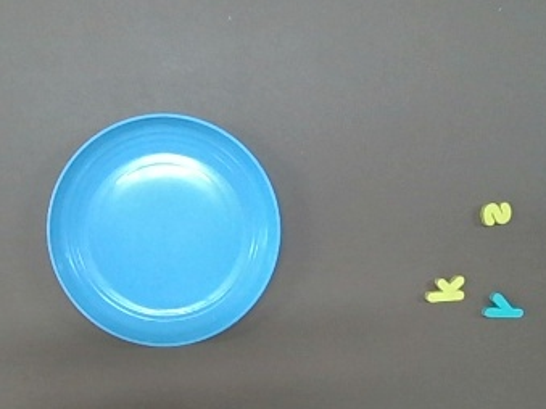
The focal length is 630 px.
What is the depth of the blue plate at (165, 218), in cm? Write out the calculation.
Real size: about 19.6 cm
Edge pixels: (47, 230), (279, 230)
Size in pixels = 279 - 47 = 232 px
Depth = focal length * real size / size in pixels = 630 * 19.6 / 232 = 53.2 cm
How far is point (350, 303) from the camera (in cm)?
56.1
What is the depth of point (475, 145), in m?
0.55
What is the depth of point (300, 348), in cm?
56.6
